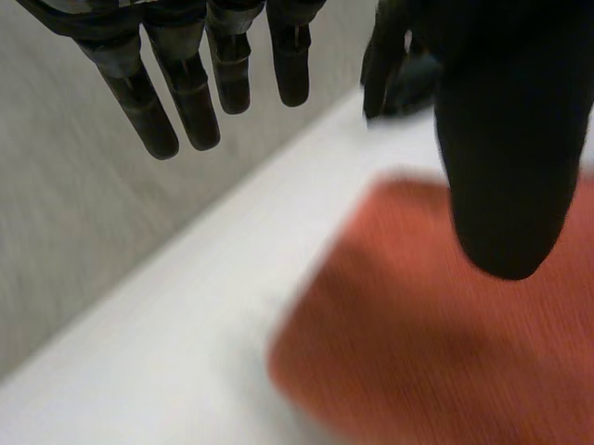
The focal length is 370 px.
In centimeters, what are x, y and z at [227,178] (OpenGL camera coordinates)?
(-14.0, 9.4, -72.9)

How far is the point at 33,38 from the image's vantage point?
21.16 inches

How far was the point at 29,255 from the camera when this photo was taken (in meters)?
0.557

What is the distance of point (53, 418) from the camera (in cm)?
37.2

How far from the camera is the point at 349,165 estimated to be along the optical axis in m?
0.509

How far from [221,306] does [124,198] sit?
0.358 meters

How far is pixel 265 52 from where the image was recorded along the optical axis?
0.752 metres

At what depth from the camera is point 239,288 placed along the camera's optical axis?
38.5 cm

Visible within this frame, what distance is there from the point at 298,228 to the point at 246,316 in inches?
5.23

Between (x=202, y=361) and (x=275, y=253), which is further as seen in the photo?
(x=275, y=253)

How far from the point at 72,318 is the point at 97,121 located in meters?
0.328

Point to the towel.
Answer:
(445, 352)

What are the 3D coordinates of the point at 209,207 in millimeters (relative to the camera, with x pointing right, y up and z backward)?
(-173, 36, -714)

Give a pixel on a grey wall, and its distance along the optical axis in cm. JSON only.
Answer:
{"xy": [74, 204], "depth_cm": 58.5}

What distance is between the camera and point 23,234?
550 millimetres

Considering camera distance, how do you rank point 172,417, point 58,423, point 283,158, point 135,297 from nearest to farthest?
point 172,417 → point 58,423 → point 135,297 → point 283,158

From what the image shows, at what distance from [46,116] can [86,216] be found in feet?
0.535

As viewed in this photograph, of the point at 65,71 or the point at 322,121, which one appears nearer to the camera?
the point at 65,71

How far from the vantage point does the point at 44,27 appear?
0.544 m
